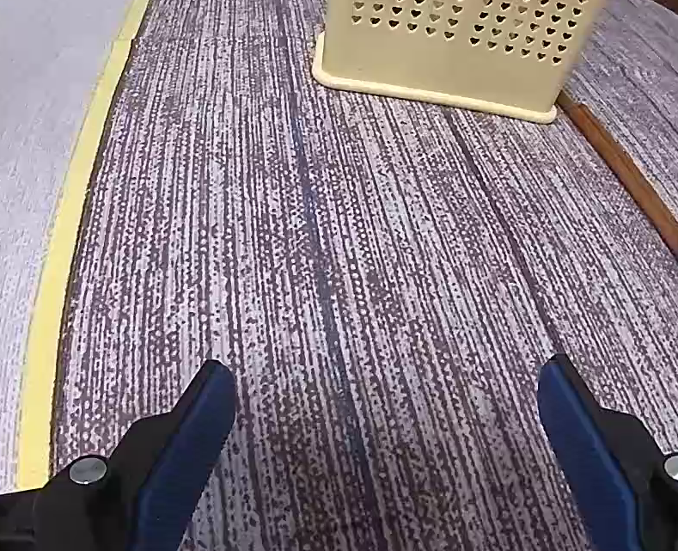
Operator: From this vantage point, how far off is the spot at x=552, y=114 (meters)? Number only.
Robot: 0.26
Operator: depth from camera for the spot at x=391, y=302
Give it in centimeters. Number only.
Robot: 17
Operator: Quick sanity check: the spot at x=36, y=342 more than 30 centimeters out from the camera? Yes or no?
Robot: no
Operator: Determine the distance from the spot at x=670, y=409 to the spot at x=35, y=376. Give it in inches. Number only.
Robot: 8
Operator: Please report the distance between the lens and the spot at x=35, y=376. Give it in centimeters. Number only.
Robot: 14
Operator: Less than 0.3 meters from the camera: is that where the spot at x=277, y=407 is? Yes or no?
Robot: yes
